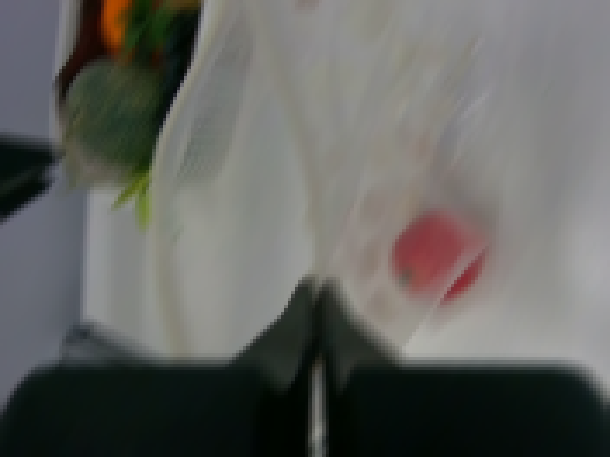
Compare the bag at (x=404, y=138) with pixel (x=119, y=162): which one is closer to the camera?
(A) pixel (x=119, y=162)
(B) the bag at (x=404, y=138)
(B) the bag at (x=404, y=138)

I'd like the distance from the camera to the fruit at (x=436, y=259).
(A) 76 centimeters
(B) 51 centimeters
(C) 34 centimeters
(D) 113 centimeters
(C) 34 centimeters

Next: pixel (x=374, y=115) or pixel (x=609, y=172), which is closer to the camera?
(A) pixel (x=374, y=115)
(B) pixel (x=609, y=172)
(B) pixel (x=609, y=172)

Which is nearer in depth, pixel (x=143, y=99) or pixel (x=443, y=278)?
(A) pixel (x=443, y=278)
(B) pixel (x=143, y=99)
(A) pixel (x=443, y=278)

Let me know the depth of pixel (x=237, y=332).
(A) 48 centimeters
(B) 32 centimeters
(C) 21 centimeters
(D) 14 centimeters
(A) 48 centimeters

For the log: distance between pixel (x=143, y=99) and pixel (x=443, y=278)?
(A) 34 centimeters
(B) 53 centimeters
(A) 34 centimeters

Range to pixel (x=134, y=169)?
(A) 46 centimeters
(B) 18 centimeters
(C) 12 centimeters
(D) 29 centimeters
(A) 46 centimeters

